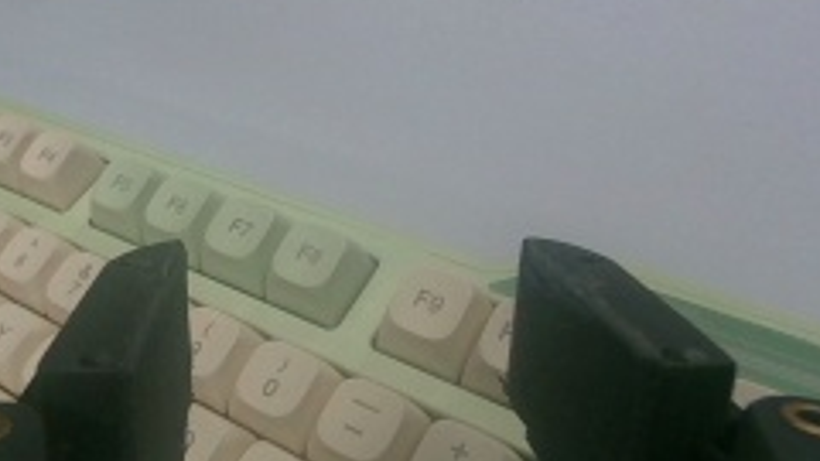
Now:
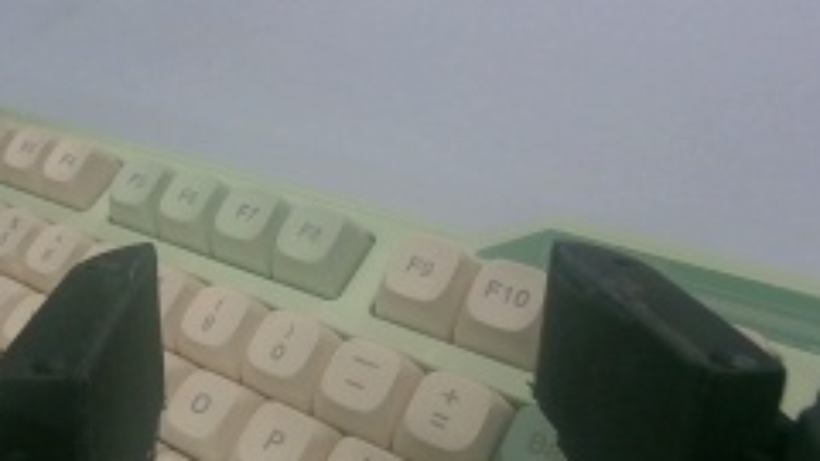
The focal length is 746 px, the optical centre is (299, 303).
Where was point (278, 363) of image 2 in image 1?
[270, 400]
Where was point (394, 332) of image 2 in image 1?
[397, 370]
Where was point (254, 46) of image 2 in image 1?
[251, 34]
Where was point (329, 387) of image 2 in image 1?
[326, 431]
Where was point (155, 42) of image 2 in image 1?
[145, 24]
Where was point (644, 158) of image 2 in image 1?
[660, 182]
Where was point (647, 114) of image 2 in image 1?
[665, 133]
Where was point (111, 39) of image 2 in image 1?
[98, 18]
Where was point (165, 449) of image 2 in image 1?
out of view
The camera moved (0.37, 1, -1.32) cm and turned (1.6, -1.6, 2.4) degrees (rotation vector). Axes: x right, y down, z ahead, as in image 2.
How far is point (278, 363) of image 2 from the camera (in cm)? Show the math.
Same point in image 1: (270, 400)
Lens distortion: small
With the camera's turn undone = (270, 400) rotated by (-1.6, 1.6, -2.4) degrees = (295, 422)
Parallax in y = 422 - 363 = 59 px
Pixels from centre = 422 - 303 = 119 px
Depth = (focal length * move down - pixels from centre * move ahead) / parallax = (746 * 1 - 119 * (-1.32)) / 59 = (746 - (-157.08)) / 59 = 903.08 / 59 = 15.3 cm
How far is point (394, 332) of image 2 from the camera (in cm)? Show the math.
Same point in image 1: (397, 370)
Lens distortion: small
With the camera's turn undone = (397, 370) rotated by (-1.6, 1.6, -2.4) degrees = (422, 387)
Parallax in y = 387 - 332 = 55 px
Pixels from centre = 387 - 303 = 84 px
Depth = (focal length * move down - pixels from centre * move ahead) / parallax = (746 * 1 - 84 * (-1.32)) / 55 = (746 - (-110.88)) / 55 = 856.88 / 55 = 15.6 cm
